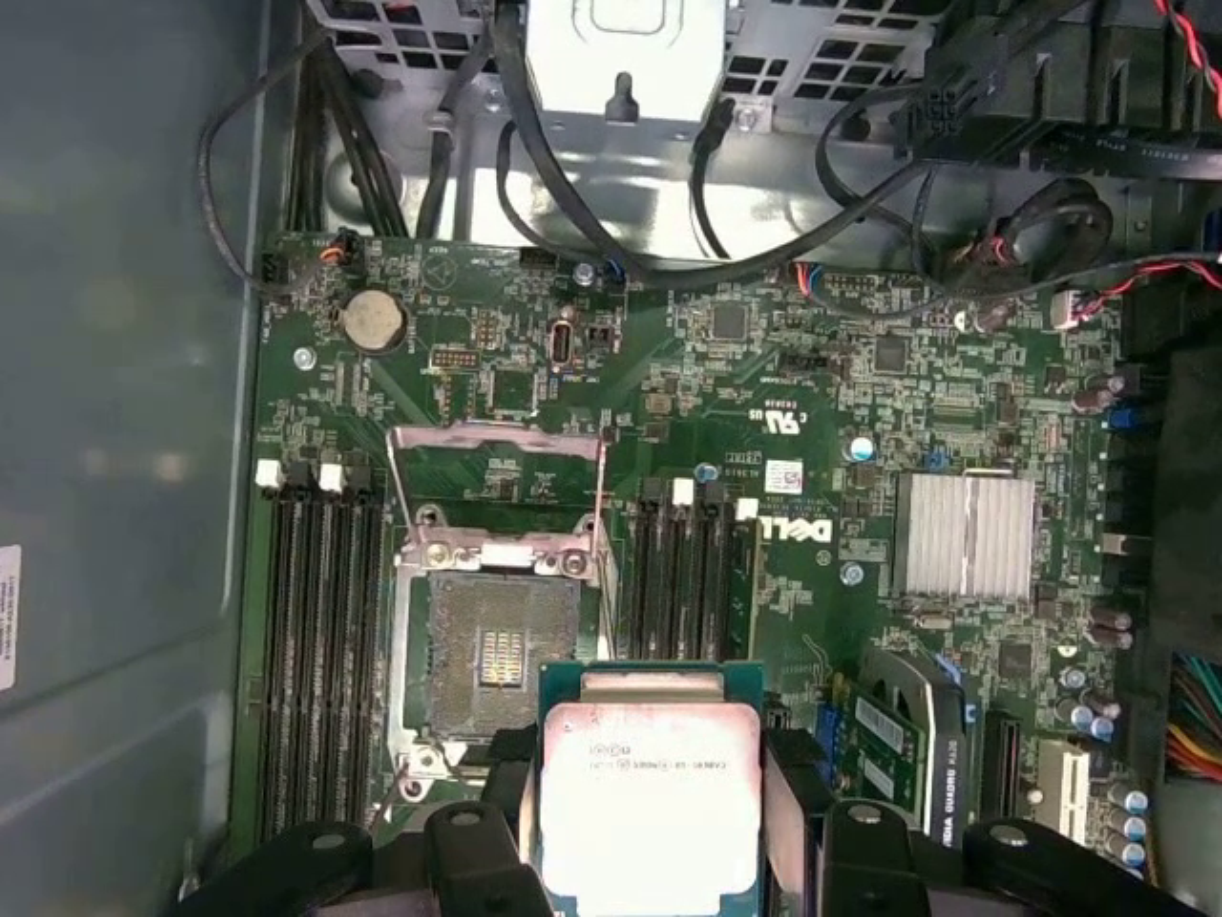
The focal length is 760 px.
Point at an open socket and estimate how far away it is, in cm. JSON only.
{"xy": [489, 648], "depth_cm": 26.3}
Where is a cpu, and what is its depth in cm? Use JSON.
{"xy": [650, 801], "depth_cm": 14.3}
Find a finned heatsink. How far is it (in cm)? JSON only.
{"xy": [969, 532], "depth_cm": 26.2}
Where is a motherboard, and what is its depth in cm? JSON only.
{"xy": [802, 383], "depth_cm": 27.1}
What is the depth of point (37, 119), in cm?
15.5
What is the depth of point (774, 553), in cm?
27.0
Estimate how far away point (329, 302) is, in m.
0.265
